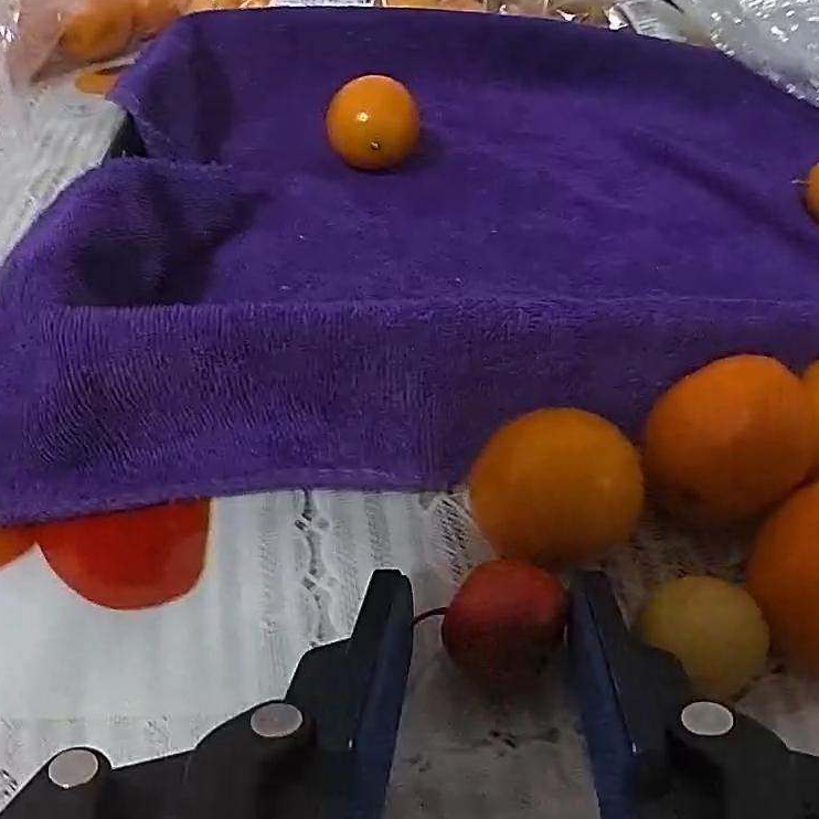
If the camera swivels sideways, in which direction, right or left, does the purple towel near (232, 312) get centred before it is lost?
Left
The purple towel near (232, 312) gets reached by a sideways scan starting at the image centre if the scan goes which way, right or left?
Left
